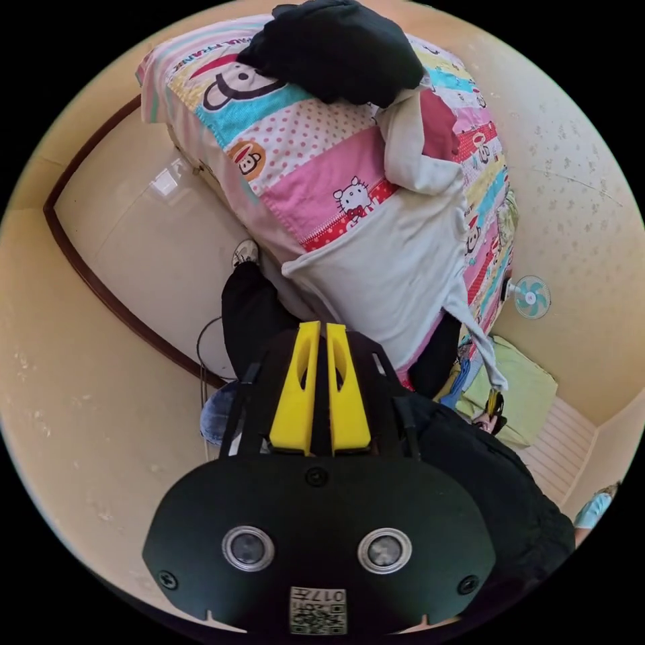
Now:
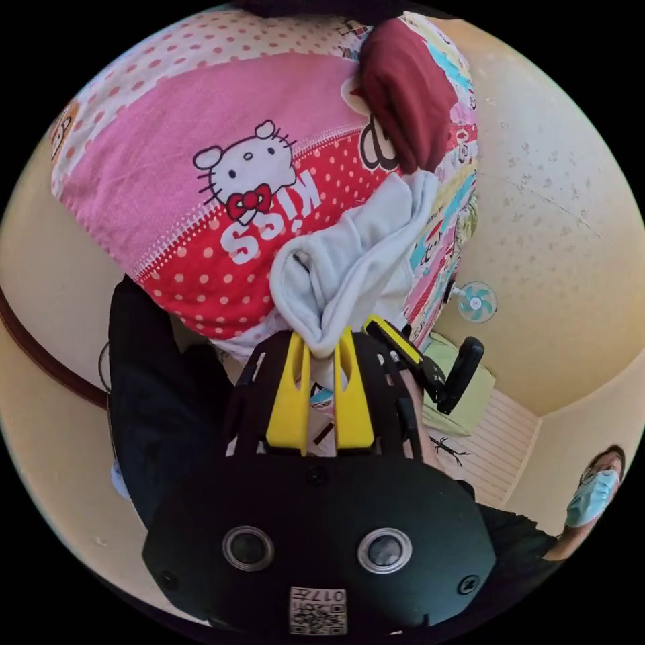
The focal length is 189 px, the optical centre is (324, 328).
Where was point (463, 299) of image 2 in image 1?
[519, 296]
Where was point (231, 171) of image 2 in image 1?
[346, 199]
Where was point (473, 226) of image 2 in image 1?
[514, 219]
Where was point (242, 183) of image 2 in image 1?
[351, 204]
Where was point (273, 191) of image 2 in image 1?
[362, 207]
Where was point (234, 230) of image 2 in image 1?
[349, 223]
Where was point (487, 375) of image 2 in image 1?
[550, 381]
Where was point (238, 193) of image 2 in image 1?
[350, 208]
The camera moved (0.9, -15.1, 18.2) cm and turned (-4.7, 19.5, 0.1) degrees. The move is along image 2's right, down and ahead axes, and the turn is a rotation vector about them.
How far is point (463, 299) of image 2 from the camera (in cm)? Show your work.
Match in image 1: (519, 296)
Lens distortion: too large to triangulate
Depth ≈ 146.6 cm
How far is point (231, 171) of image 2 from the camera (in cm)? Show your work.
Match in image 1: (346, 199)
Lens distortion: too large to triangulate
Depth ≈ 10.2 cm
